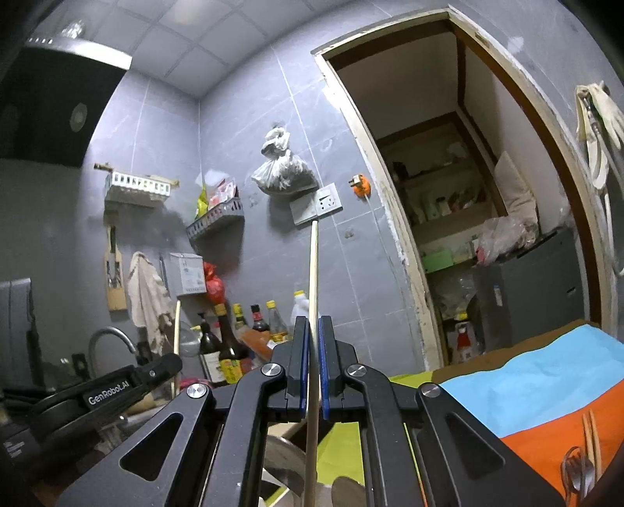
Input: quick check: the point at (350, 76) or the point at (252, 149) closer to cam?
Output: the point at (252, 149)
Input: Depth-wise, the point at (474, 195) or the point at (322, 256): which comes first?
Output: the point at (322, 256)
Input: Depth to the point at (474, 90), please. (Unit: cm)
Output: 101.8 cm
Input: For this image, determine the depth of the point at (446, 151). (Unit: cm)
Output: 165.2 cm
